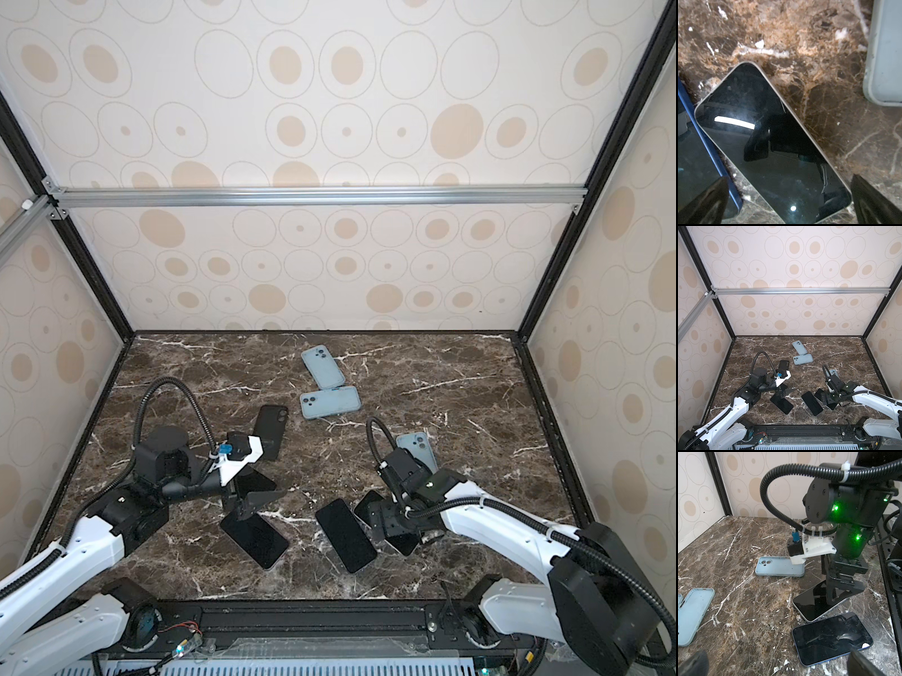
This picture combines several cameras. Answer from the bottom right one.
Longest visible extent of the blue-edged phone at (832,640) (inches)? Probably 5.7 inches.
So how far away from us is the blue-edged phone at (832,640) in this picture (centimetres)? About 28.2 centimetres from the camera.
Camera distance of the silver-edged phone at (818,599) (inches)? About 13.9 inches from the camera.
